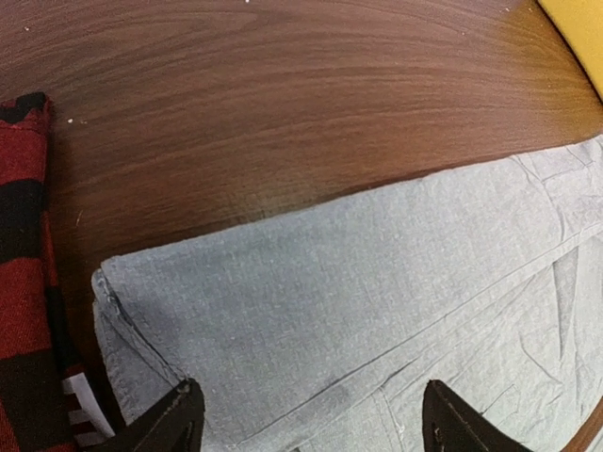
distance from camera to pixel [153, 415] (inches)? 2.6 inches
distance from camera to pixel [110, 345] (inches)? 4.3 inches
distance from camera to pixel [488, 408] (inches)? 6.3 inches
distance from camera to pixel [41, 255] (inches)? 4.1 inches
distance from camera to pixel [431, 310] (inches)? 6.4 inches
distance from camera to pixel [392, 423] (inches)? 5.5 inches
